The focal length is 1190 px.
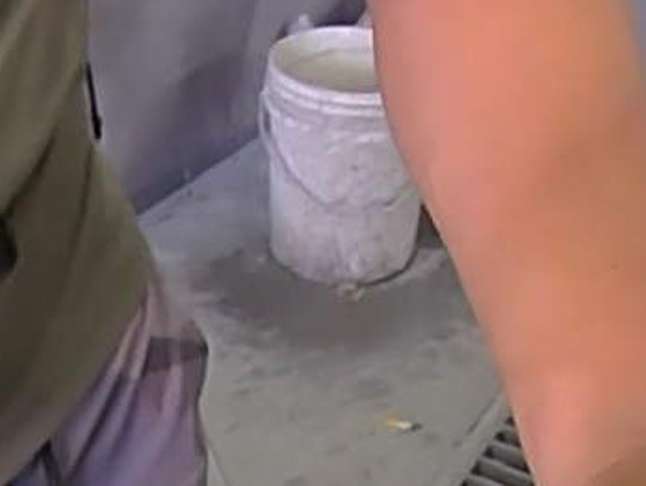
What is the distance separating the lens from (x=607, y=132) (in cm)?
33.1

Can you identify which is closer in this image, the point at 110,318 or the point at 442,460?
the point at 110,318

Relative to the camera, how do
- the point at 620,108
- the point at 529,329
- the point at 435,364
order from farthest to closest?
the point at 435,364
the point at 620,108
the point at 529,329

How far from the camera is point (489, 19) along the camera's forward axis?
14.07 inches

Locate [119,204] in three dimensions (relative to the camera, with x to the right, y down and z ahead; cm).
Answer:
(-9.4, -1.8, 55.0)

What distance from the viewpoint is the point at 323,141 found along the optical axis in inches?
70.04

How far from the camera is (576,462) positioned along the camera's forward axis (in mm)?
275

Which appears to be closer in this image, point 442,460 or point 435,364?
point 442,460

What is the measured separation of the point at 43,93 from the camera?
15.78 inches

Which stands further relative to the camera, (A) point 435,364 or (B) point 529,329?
(A) point 435,364

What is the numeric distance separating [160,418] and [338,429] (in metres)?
1.140

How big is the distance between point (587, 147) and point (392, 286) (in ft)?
5.283

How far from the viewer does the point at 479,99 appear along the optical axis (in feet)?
1.144

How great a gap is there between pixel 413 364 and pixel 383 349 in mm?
55

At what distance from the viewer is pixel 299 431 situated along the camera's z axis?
1.677 metres

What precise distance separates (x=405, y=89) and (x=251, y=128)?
1808 mm

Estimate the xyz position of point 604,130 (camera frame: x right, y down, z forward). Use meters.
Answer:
(0.078, -0.031, 0.332)

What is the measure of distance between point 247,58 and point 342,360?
25.30 inches

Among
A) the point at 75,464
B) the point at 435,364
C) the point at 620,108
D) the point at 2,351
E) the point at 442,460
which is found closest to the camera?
the point at 620,108

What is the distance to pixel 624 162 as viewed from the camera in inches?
12.83

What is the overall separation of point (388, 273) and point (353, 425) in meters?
0.336

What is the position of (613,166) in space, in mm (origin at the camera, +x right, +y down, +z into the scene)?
(78, -21, 324)

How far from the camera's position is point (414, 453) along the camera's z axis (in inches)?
64.43
